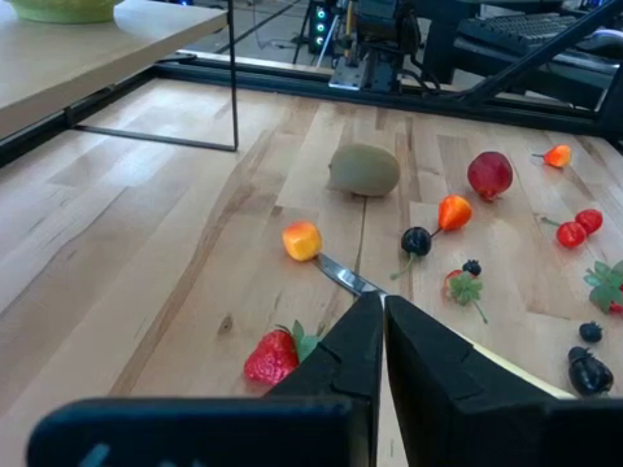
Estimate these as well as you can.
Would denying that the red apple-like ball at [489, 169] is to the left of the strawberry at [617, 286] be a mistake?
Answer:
yes
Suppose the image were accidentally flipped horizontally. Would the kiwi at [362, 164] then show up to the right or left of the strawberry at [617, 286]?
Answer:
right
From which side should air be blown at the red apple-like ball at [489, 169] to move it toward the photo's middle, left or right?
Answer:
right
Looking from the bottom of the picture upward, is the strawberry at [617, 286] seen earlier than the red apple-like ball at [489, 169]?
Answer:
yes
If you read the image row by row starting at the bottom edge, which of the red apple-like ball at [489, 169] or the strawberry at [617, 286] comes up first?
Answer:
the strawberry
